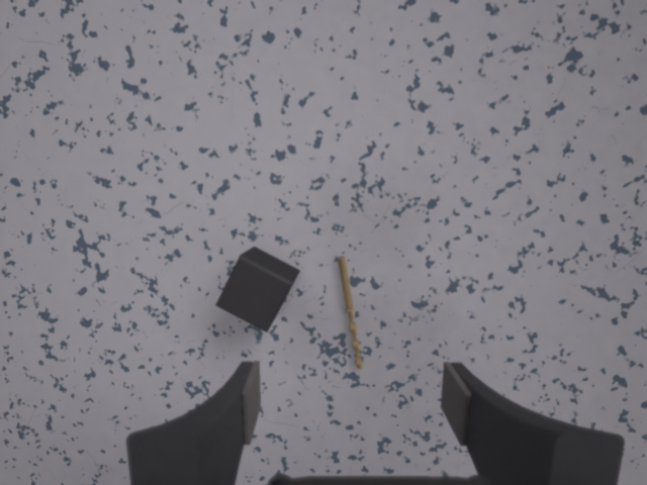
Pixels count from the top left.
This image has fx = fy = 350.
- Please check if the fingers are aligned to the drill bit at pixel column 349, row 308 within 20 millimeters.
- yep
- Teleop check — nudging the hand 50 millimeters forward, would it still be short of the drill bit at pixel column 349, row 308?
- yep
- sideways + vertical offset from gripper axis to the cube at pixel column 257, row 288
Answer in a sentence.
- Jog 44 millimeters to the left and 14 millimeters up.
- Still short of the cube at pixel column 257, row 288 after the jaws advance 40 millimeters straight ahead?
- yep
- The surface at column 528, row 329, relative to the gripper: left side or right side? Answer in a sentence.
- I'm going with right.
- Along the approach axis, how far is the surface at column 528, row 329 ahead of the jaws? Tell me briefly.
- 84 millimeters more.
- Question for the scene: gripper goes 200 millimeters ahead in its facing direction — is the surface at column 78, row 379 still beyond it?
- nope
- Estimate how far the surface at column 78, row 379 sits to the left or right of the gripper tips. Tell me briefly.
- Just about 172 millimeters to the left.
